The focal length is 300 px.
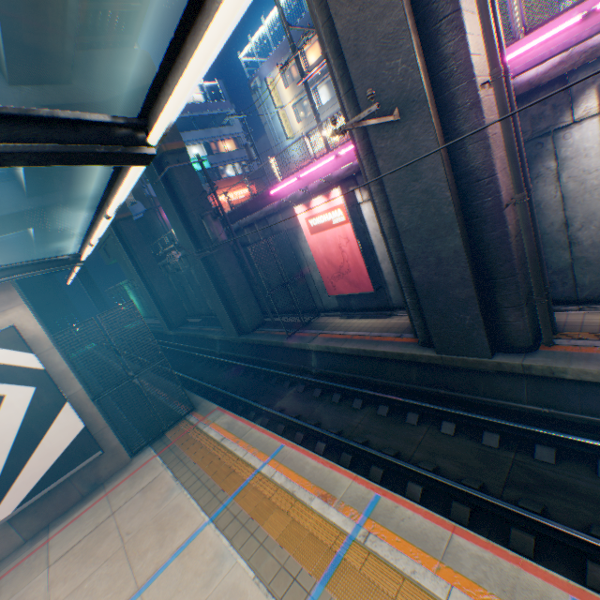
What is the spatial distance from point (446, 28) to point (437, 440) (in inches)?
363

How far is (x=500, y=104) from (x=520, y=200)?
2.02 m

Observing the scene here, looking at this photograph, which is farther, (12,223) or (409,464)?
(12,223)

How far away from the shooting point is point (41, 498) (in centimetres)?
869

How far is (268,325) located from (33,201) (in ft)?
66.1

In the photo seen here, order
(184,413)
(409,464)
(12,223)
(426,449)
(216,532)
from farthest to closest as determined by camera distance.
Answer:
(12,223)
(184,413)
(426,449)
(409,464)
(216,532)

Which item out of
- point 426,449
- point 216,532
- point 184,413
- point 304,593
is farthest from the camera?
point 184,413

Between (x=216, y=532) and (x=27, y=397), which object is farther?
(x=27, y=397)

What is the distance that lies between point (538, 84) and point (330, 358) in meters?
10.4

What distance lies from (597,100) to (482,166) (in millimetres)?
2844

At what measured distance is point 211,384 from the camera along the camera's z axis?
16.3 metres

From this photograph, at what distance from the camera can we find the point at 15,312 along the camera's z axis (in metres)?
8.54

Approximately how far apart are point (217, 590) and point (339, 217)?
1102 cm

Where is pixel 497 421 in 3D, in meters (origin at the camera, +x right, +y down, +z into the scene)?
(4.74, 2.92, 7.21)

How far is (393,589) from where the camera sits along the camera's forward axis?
4332 mm

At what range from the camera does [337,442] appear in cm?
885

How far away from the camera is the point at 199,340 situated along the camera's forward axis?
2400 cm

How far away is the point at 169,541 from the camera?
6.57 m

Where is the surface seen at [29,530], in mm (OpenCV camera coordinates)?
(-7656, 6515, 8492)

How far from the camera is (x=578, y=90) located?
261 inches

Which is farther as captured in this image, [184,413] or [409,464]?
[184,413]

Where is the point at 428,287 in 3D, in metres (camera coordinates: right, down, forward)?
(3.56, -0.35, 8.28)

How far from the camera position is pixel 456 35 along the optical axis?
590 centimetres
